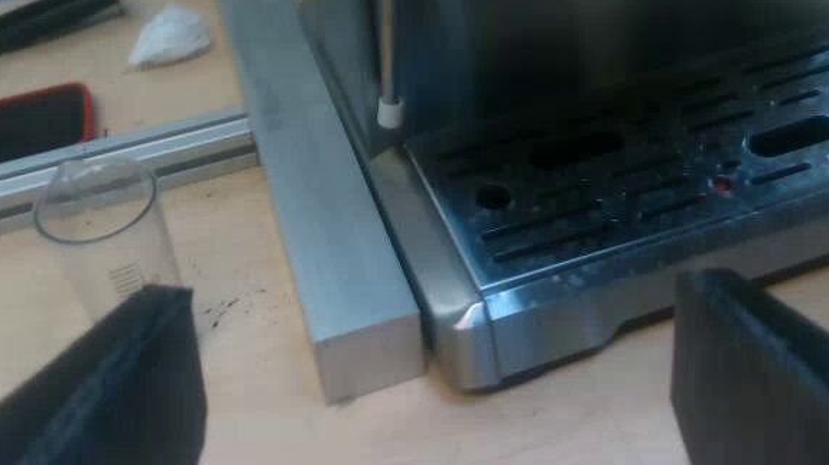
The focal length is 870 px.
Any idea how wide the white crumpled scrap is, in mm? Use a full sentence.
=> The span of the white crumpled scrap from edge to edge is 56 millimetres.
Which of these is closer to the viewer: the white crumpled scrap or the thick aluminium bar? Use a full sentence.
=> Comparing the white crumpled scrap with the thick aluminium bar, the nearer to the camera is the thick aluminium bar.
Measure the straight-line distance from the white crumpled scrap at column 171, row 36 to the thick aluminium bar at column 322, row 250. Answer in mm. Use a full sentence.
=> The distance separating the white crumpled scrap and the thick aluminium bar is roughly 277 millimetres.
